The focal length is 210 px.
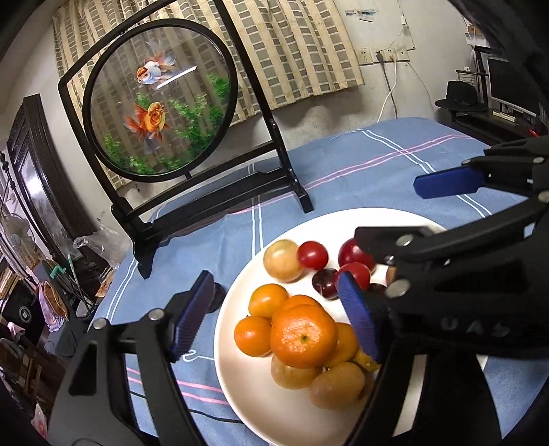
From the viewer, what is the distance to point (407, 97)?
2.699 ft

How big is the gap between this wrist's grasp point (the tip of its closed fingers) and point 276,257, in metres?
0.078

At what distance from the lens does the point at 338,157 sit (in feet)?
1.349

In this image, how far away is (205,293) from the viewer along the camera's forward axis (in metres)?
0.097

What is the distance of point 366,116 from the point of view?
0.901 metres

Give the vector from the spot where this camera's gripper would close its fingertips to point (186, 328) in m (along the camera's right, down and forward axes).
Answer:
(-0.036, 0.011, -0.058)

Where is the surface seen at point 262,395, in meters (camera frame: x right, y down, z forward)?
(-0.010, 0.147, 0.127)

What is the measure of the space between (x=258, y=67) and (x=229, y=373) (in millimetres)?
920

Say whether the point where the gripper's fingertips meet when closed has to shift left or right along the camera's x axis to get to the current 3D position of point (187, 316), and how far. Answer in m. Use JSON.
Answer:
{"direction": "left", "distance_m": 0.036}

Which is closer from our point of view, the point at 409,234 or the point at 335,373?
the point at 409,234

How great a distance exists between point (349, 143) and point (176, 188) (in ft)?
1.239

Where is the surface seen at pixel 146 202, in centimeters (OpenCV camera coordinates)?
(-25.2, -2.9, 36.1)

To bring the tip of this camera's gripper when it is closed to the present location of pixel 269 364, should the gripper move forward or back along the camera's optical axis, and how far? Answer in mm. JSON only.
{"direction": "forward", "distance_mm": 26}

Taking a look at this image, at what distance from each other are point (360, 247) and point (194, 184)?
318 millimetres

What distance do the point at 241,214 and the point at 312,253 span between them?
222 millimetres

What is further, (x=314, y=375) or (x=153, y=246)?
(x=153, y=246)

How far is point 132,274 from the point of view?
1.173ft

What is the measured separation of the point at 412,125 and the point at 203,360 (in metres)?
0.620

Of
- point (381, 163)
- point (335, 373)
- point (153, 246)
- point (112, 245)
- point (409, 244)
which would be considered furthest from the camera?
point (112, 245)

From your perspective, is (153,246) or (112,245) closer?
(153,246)

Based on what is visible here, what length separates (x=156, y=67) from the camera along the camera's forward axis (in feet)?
0.772

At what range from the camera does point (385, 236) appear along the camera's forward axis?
0.090 meters

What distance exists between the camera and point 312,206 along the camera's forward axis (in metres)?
0.335

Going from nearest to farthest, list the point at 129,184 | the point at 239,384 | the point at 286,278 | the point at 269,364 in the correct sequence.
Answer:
the point at 239,384, the point at 269,364, the point at 286,278, the point at 129,184

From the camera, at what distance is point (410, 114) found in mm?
870

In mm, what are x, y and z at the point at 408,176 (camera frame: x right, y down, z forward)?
(214, -66, 284)

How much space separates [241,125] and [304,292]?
2.896ft
